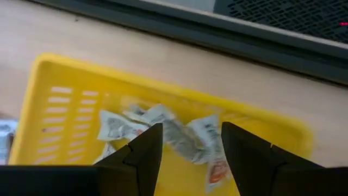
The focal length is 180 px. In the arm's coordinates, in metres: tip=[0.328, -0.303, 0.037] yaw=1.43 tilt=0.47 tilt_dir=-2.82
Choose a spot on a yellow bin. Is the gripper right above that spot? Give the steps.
Yellow bin: at (54, 62)
Spot straight below the gripper: (195, 125)
Offset right in the image: about -0.076 m
Offset up in the image: about 0.039 m
Image right, in the arm's axes = (cos(yaw), sin(yaw)) = (cos(1.43), sin(1.43)) = (0.140, 0.990)
Image up, in the arm's axes = (-sin(yaw), cos(yaw)) = (-0.990, 0.140)
Move = offset right * image right + offset up * image up = -0.076 * (0.140, 0.990) + 0.039 * (-0.990, 0.140) = (-0.049, -0.070) m
Goal = tip + move = (0.328, -0.303) + (-0.049, -0.070) = (0.279, -0.373) m
Distance to move = sqrt((-0.049)^2 + (-0.070)^2) = 0.085 m
Lined up (within 0.02 m)? 0.085 >= 0.02, so no
